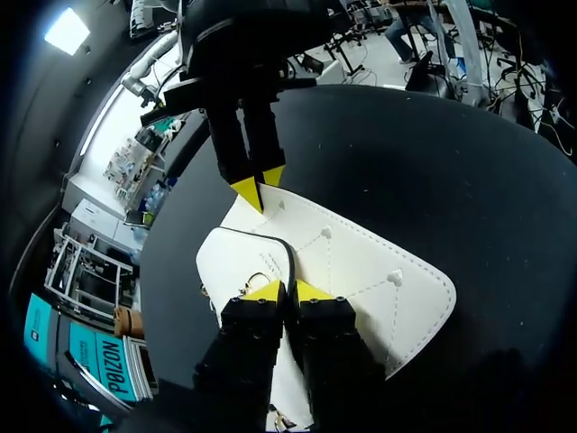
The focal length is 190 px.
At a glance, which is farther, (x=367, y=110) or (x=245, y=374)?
(x=367, y=110)

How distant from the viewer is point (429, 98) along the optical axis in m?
0.149

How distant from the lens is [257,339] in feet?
0.215

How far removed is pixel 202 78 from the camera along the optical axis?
3.44 inches

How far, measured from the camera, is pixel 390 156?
15.5cm

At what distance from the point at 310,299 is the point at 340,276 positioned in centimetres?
2.3

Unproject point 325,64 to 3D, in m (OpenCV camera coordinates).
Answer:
(0.355, -1.450, 1.399)

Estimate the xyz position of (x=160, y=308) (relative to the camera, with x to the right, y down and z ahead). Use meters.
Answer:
(-0.266, 0.196, 0.294)

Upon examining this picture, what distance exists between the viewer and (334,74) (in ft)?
4.527

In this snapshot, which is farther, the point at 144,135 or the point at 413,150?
the point at 144,135

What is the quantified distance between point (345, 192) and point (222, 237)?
0.414ft

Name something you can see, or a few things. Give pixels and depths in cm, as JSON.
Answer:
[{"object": "white bag", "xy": [370, 271], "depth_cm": 8.9}]

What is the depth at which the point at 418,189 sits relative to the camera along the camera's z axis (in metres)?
0.128

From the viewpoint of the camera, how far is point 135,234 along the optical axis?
317.6cm

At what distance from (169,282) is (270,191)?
30.3 cm

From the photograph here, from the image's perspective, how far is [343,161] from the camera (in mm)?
186

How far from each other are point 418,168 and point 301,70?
6.505 ft

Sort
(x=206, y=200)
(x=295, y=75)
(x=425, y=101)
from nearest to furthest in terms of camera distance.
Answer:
1. (x=425, y=101)
2. (x=206, y=200)
3. (x=295, y=75)
